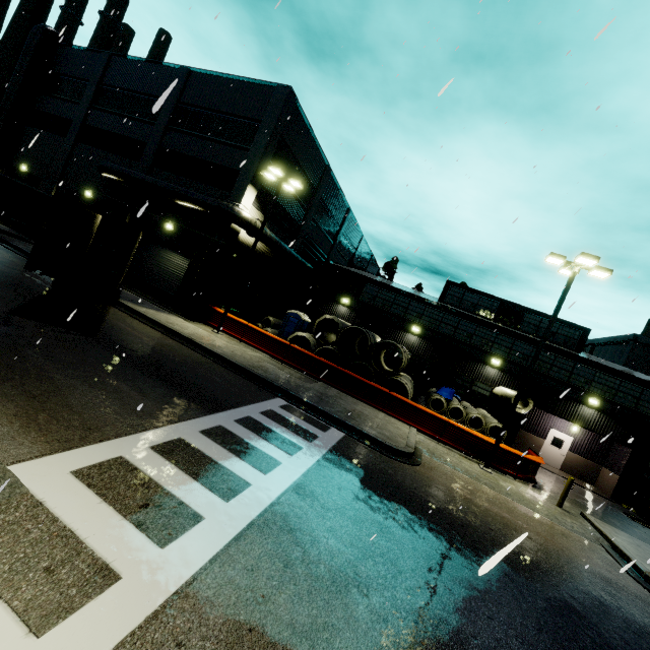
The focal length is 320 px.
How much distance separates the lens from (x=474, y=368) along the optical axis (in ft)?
77.2

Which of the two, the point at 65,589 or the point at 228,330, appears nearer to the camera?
the point at 65,589

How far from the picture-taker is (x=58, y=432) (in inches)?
213

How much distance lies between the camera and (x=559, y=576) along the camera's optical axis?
25.9 feet

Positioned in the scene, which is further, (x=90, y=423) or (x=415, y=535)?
(x=415, y=535)

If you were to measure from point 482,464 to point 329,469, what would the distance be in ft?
34.5

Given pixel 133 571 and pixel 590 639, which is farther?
pixel 590 639

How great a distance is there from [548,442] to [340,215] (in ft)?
87.0

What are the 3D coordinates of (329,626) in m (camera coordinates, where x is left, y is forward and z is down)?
(-0.06, 4.06, 3.76)

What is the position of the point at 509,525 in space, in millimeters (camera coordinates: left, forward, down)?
(-5503, 9703, 5989)

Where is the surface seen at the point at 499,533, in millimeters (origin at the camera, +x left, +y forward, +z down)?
(-4740, 8844, 5679)

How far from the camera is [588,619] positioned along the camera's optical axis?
21.8 feet

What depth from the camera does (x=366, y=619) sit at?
439cm

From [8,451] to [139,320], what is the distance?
11088mm

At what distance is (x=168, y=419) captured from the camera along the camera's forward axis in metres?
7.30

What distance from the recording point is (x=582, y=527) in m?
12.2

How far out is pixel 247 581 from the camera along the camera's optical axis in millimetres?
4180

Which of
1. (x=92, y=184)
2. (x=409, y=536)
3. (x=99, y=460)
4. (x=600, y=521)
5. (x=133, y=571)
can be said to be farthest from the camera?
(x=92, y=184)

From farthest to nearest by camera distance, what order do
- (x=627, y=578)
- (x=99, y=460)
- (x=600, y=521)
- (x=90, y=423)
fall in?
(x=600, y=521), (x=627, y=578), (x=90, y=423), (x=99, y=460)

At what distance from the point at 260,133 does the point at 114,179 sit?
10.5m

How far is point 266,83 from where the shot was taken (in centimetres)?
1986

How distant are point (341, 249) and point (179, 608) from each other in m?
36.7

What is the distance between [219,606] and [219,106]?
2496cm
